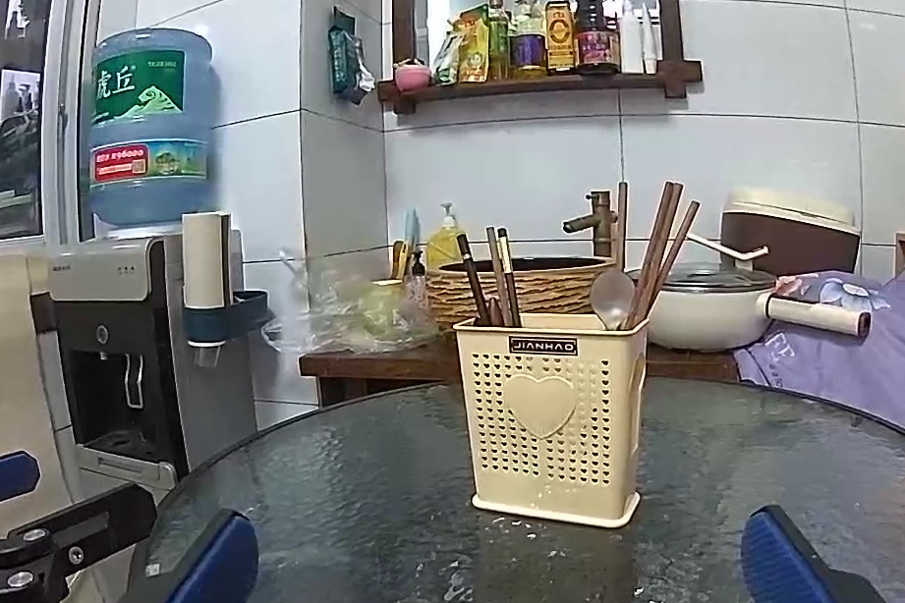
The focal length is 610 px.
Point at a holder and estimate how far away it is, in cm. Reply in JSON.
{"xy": [554, 391], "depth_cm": 44.0}
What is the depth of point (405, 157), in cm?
146.6
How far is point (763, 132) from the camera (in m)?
1.260
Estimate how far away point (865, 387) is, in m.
0.774
